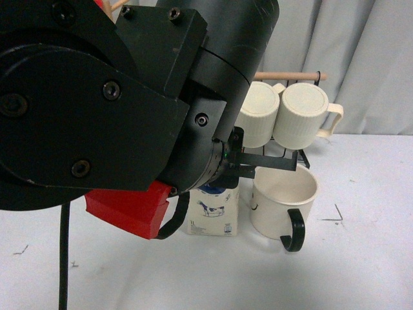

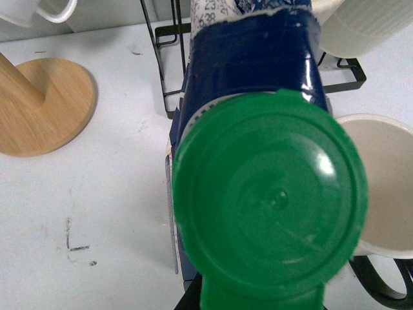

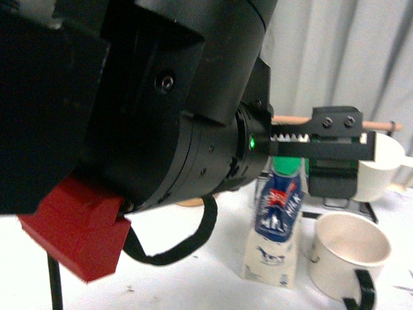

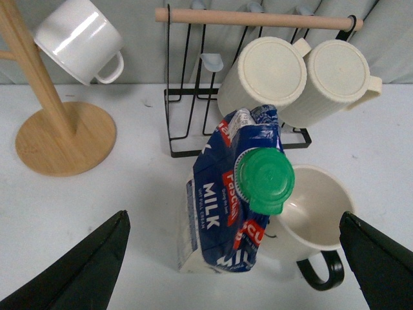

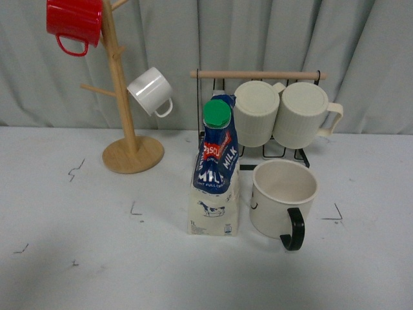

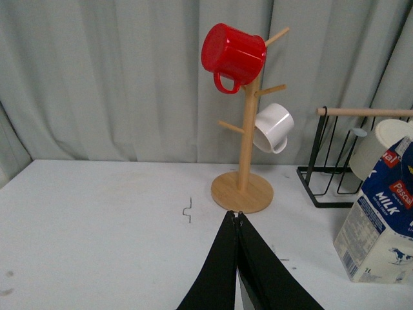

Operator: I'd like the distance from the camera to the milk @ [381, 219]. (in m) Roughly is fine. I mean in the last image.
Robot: 0.32 m.
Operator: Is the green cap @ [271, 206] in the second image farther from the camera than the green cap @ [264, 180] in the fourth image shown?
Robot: No.
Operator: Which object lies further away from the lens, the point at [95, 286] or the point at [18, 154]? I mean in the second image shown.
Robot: The point at [18, 154].
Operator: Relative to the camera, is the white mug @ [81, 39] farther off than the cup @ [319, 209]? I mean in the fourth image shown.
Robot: No.
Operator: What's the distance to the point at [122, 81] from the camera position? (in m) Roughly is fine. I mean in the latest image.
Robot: 0.50 m.
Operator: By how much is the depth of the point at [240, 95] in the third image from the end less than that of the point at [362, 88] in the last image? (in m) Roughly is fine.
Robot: 0.23 m.
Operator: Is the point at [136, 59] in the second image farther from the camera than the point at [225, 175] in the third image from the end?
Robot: Yes.
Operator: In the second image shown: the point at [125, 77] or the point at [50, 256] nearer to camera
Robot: The point at [50, 256].
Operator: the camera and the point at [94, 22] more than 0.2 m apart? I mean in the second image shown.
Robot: Yes.
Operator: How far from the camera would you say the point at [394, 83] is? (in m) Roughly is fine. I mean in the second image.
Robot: 0.30 m.
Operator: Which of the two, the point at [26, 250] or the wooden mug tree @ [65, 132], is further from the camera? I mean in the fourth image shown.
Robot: The wooden mug tree @ [65, 132].
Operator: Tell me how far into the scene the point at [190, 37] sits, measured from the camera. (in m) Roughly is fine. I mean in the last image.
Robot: 0.45 m.
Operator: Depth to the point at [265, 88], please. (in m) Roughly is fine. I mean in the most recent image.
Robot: 0.49 m.
